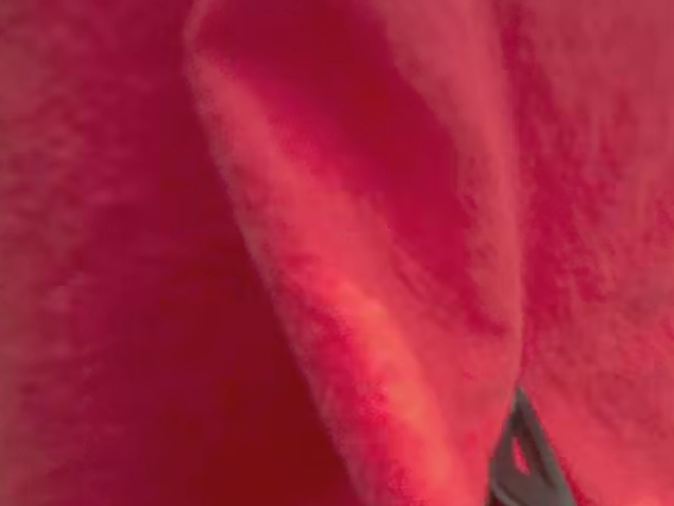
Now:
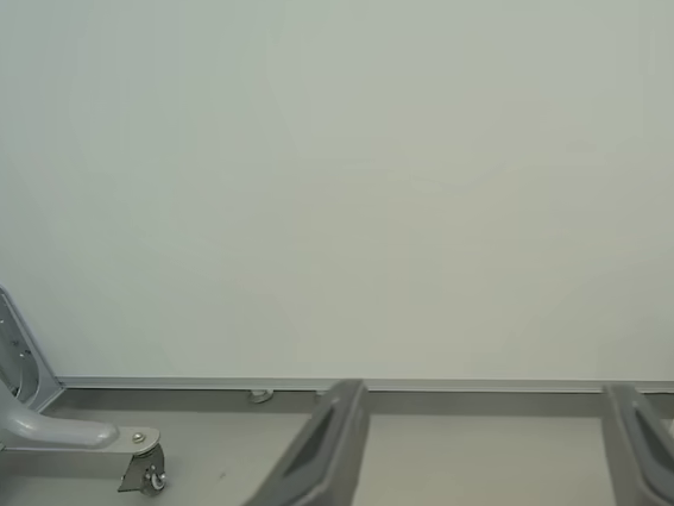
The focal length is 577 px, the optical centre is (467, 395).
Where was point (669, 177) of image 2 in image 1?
out of view
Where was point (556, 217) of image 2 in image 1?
out of view
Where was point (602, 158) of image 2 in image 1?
out of view
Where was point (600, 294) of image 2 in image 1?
out of view
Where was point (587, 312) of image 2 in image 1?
out of view
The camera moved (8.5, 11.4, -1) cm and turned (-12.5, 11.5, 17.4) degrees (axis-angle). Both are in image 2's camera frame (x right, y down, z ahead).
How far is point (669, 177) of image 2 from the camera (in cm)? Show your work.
Same point in image 1: out of view, so can't triangulate
Estimated depth ≈ 61.8 cm
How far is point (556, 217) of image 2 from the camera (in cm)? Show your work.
Same point in image 1: out of view, so can't triangulate
Estimated depth ≈ 65.5 cm
